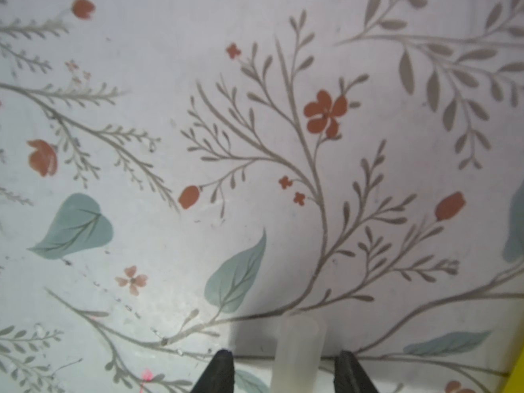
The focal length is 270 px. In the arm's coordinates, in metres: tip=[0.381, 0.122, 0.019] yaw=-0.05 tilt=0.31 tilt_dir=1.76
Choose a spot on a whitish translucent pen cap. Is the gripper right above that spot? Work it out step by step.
Whitish translucent pen cap: at (301, 326)
Where the gripper would land: (286, 365)
Gap right in the picture ≈ 0.005 m
Gap up in the picture ≈ 0.014 m
Picture right, in the arm's axes = (cos(yaw), sin(yaw)) = (cos(-0.05), sin(-0.05)) = (0.999, -0.050)
Picture up, in the arm's axes = (-sin(yaw), cos(yaw)) = (0.050, 0.999)
Move = gap right × picture right + gap up × picture up = 0.005 × (0.999, -0.050) + 0.014 × (0.050, 0.999) = (0.006, 0.014) m
Target = tip + move = (0.381, 0.122) + (0.006, 0.014) = (0.387, 0.136) m
Length of the move = √(0.006² + 0.014²) = 0.015 m
Lined up (within 0.02 m)? 0.015 < 0.02, so yes
